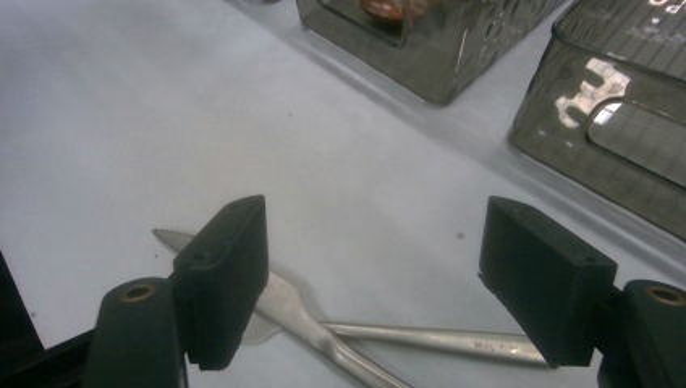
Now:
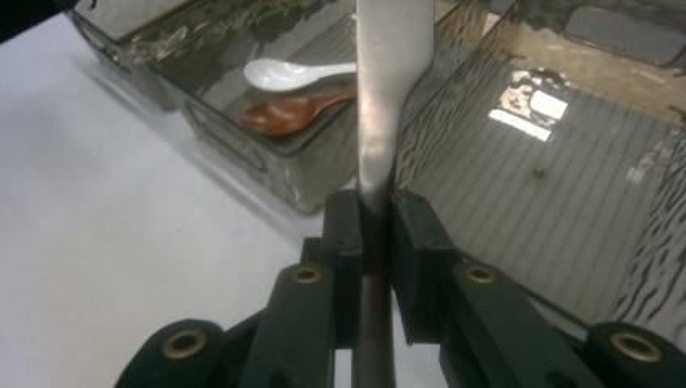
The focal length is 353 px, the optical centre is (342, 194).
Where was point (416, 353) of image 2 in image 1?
hidden
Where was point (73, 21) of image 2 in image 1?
out of view
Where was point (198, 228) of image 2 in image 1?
[311, 112]
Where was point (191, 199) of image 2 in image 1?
[301, 85]
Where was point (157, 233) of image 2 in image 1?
[266, 115]
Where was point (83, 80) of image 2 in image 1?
out of view
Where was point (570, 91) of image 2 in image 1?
out of view
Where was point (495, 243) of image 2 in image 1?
[670, 144]
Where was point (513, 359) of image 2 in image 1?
on the gripper
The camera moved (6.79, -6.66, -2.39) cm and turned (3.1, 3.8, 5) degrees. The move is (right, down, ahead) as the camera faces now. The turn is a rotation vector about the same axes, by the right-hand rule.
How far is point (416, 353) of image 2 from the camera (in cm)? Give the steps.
In image 1: hidden, so can't triangulate
Depth by eye ≈ 20.9 cm
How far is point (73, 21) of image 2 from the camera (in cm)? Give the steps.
In image 1: out of view, so can't triangulate
Depth by eye ≈ 34.0 cm
